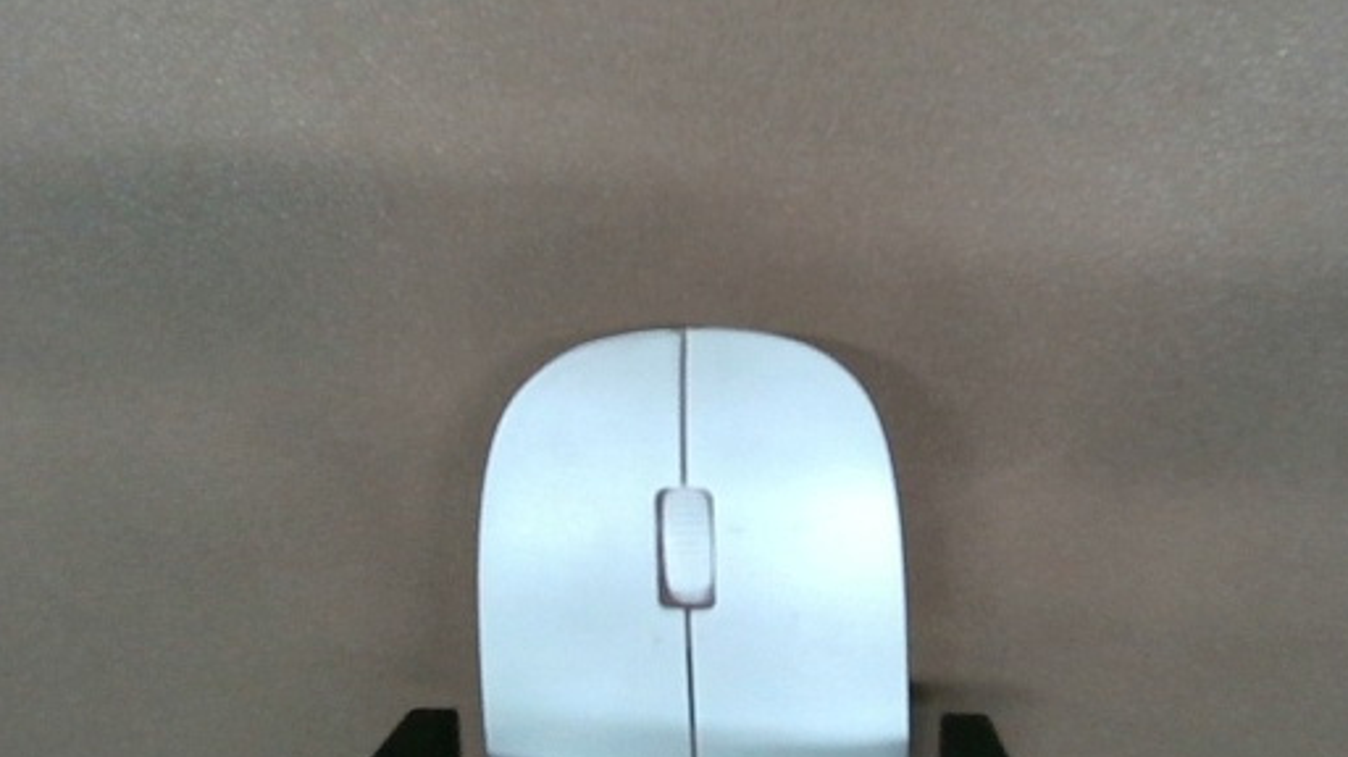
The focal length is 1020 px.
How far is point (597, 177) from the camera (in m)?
0.141
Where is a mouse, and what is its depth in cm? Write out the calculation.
Pixel: (692, 603)
Opposite edges: (482, 675), (907, 675)
Size in pixels = 907 - 482 = 425 px
Actual size ~ 5.6 cm
Depth = focal length * actual size / size in pixels = 1020 * 5.6 / 425 = 13.4 cm
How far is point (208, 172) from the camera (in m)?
0.143
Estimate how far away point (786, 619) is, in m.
0.128
